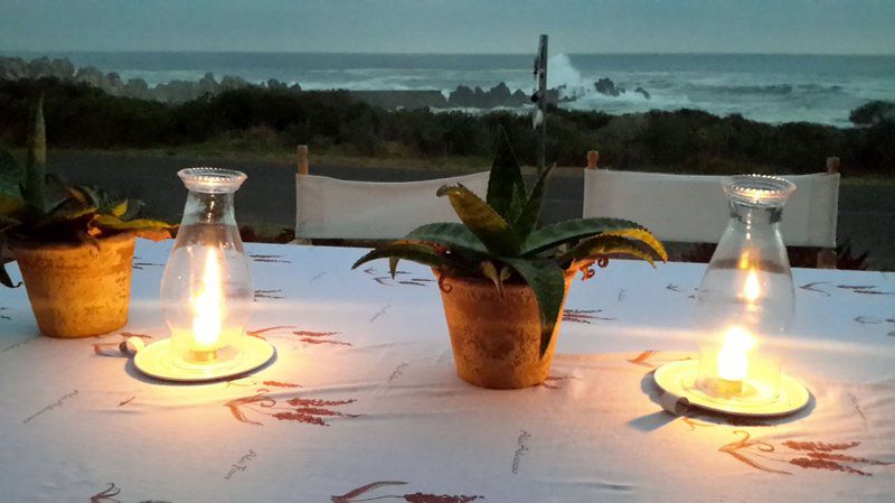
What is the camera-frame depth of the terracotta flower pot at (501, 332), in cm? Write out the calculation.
Opposite edges: (442, 304), (564, 304)
Physical size across the view ≈ 12.0 cm
Size in pixels = 564 − 442 = 122 px
Focal length ≈ 860 px
Depth = focal length × physical size / size in pixels = 860 × 12.0 / 122 = 84.6 cm
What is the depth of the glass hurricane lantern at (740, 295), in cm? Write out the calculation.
Opposite edges: (728, 177), (746, 416)
Physical size across the view ≈ 23.0 cm
Size in pixels = √((746 − 728)² + (416 − 177)²) = 240 px
Depth = focal length × physical size / size in pixels = 860 × 23.0 / 240 = 82.4 cm
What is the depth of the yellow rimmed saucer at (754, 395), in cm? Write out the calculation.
Opposite edges: (654, 383), (810, 394)
Physical size across the view ≈ 15.1 cm
Size in pixels = √((810 − 654)² + (394 − 383)²) = 156 px
Depth = focal length × physical size / size in pixels = 860 × 15.1 / 156 = 83.2 cm
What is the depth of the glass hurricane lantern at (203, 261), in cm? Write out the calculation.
Opposite edges: (203, 167), (203, 382)
Physical size across the view ≈ 22.4 cm
Size in pixels = 382 − 167 = 215 px
Depth = focal length × physical size / size in pixels = 860 × 22.4 / 215 = 89.6 cm
